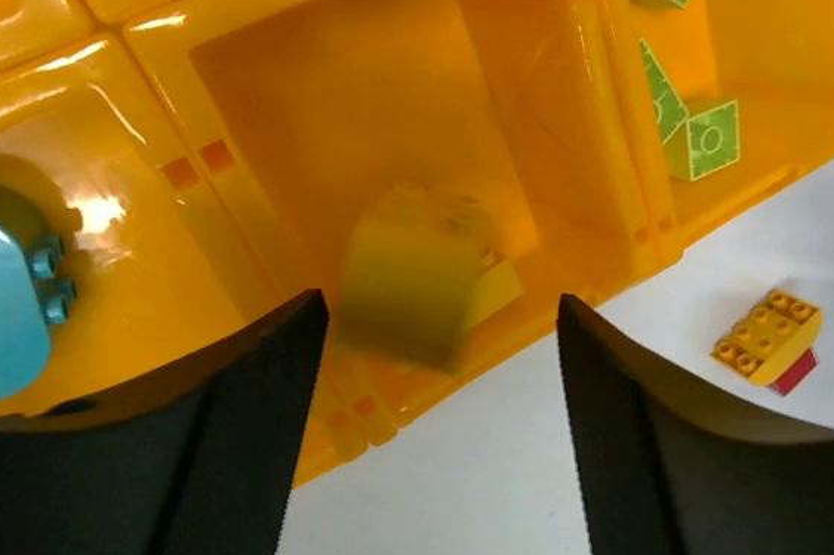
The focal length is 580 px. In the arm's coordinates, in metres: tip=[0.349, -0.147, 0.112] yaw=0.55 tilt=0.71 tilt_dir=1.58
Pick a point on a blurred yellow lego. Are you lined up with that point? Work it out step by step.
Blurred yellow lego: pixel (419, 276)
Spot straight below the gripper: (415, 278)
Error right in the picture ≈ 0.001 m
Error up in the picture ≈ 0.000 m
Picture right, in the arm's axes = (cos(yaw), sin(yaw)) = (cos(0.55), sin(0.55)) = (0.853, 0.523)
Picture up, in the arm's axes = (-sin(yaw), cos(yaw)) = (-0.523, 0.853)
Move = error right × picture right + error up × picture up = 0.001 × (0.853, 0.523) + 0.000 × (-0.523, 0.853) = (0.001, 0.001) m
New position = tip + move = (0.349, -0.147) + (0.001, 0.001) = (0.350, -0.146) m
Length of the move = √(0.001² + 0.001²) = 0.001 m
Lined up (within 0.02 m)? 0.001 < 0.02, so yes
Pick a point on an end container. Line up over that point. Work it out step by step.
End container: pixel (819, 24)
Spot straight below the gripper: (415, 278)
Error right in the picture ≈ 0.180 m
Error up in the picture ≈ 0.076 m
Picture right, in the arm's axes = (cos(yaw), sin(yaw)) = (cos(0.55), sin(0.55)) = (0.853, 0.523)
Picture up, in the arm's axes = (-sin(yaw), cos(yaw)) = (-0.523, 0.853)
Move = error right × picture right + error up × picture up = 0.180 × (0.853, 0.523) + 0.076 × (-0.523, 0.853) = (0.114, 0.159) m
New position = tip + move = (0.349, -0.147) + (0.114, 0.159) = (0.463, 0.012) m
Length of the move = √(0.114² + 0.159²) = 0.196 m
Lined up to begin with (within 0.02 m)? 0.196 ≥ 0.02, so no
